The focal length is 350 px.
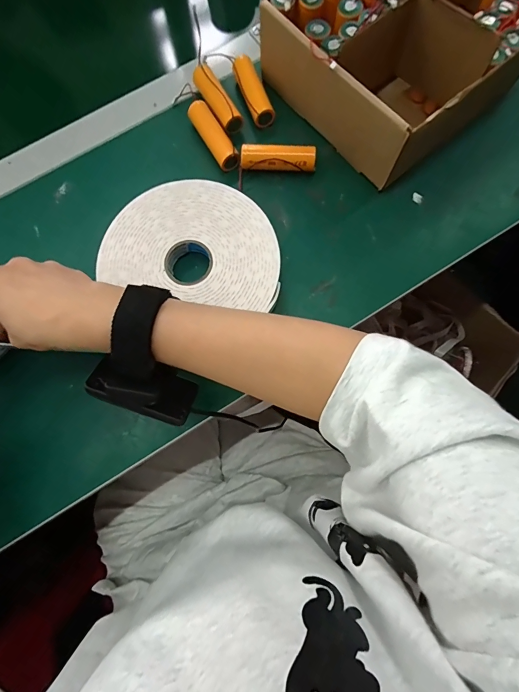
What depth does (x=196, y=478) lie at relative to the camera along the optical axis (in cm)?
44.6

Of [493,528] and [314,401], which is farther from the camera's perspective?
[314,401]

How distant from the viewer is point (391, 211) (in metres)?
0.343

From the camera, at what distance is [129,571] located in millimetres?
398

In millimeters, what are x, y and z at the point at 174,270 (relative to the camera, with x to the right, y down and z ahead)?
(-81, -72, 336)

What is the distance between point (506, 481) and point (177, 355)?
0.564 ft

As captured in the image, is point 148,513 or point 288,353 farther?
point 148,513

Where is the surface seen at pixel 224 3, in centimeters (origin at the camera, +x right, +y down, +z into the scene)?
(-4.4, -43.0, 43.8)

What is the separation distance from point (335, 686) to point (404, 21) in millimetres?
457

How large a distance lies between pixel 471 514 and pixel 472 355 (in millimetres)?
777

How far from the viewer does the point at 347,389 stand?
0.195 meters

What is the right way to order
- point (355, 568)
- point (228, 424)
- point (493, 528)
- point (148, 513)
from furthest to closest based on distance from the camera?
point (228, 424)
point (148, 513)
point (355, 568)
point (493, 528)

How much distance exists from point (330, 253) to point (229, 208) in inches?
4.09

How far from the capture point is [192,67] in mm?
362

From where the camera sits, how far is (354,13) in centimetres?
29.7

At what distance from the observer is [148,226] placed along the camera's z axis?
1.055 ft

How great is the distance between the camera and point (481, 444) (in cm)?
15.5

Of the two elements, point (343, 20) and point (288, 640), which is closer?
point (288, 640)

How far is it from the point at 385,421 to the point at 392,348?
0.048 m

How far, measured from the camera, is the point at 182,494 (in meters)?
0.437

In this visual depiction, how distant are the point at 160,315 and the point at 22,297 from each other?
9.0 centimetres

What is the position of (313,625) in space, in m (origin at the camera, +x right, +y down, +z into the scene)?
(0.025, 0.128, 0.160)

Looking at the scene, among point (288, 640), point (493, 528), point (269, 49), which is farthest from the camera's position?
point (269, 49)
